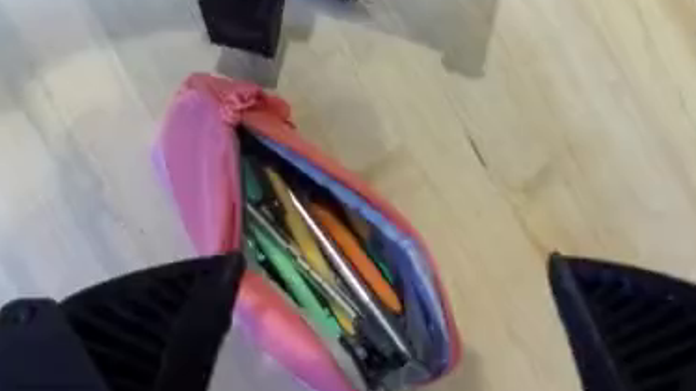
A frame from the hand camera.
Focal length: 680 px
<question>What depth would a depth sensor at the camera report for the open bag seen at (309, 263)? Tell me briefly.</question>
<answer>The depth is 40.7 centimeters.</answer>
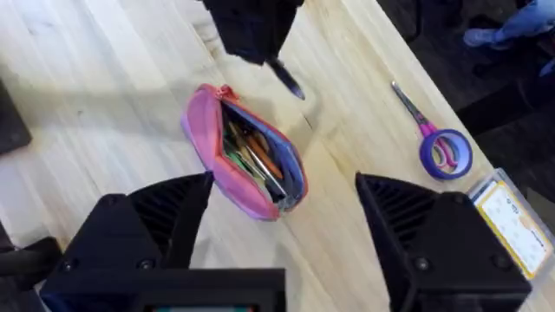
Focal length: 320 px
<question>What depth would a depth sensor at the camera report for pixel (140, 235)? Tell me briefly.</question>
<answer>The depth is 12.0 centimeters.</answer>
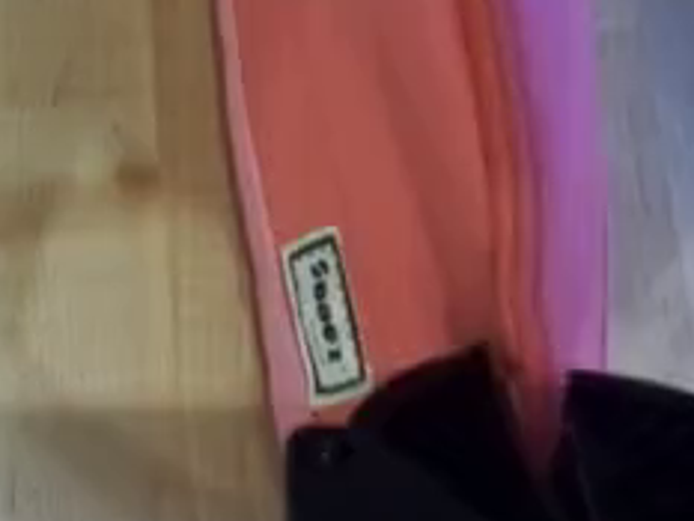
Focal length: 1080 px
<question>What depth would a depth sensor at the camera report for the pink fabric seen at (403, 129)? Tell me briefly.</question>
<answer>The depth is 21.1 centimeters.</answer>
